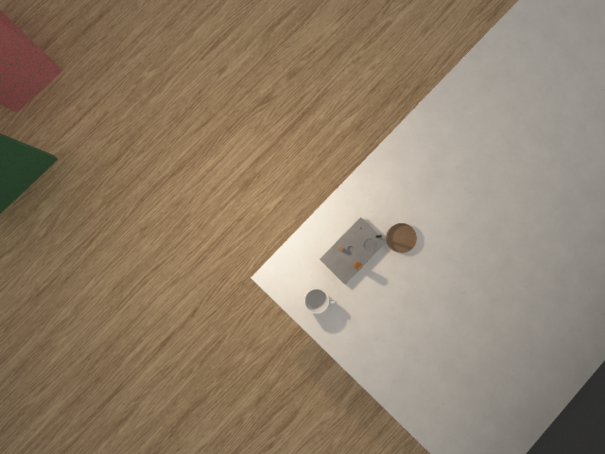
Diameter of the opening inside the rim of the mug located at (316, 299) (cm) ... 6.9 centimetres
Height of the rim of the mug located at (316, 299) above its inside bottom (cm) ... 5.7 centimetres
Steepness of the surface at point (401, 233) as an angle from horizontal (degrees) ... 0°
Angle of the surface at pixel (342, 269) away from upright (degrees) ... 90°
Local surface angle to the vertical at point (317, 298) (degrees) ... 89°
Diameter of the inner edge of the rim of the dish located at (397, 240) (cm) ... 9.4 centimetres
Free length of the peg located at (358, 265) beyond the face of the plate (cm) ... 4.4 centimetres
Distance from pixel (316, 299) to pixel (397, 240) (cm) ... 32.6 centimetres
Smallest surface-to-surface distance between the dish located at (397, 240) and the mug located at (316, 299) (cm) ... 24.5 centimetres
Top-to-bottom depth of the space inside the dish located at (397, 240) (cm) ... 1.4 centimetres
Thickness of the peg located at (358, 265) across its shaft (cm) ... 2.2 centimetres
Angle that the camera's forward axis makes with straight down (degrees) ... 5°
